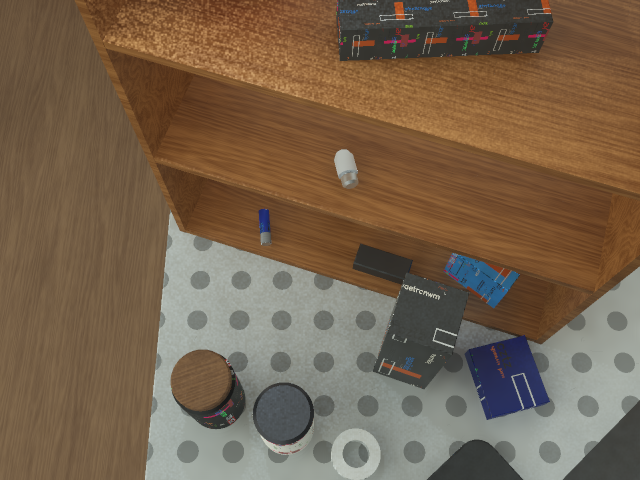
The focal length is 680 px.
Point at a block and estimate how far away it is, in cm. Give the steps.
Pixel: (381, 264)
Endpoints: (378, 276), (386, 252)
Apparent size = √((386 - 378)² + (276 - 252)²) = 25 px
Physical size ≈ 3.3 cm
Distance = focal length · physical size / apparent size = 680 · 3.3 / 25 = 89.8 cm
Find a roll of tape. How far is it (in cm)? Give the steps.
Pixel: (371, 450)
Endpoints: (331, 454), (380, 454)
Apparent size = 380 - 331 = 49 px
Physical size ≈ 5.8 cm
Distance = focal length · physical size / apparent size = 680 · 5.8 / 49 = 80.5 cm
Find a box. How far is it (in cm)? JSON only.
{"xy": [481, 278], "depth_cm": 85.0}
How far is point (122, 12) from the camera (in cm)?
58.1
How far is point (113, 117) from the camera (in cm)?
211.6
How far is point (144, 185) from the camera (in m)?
2.026
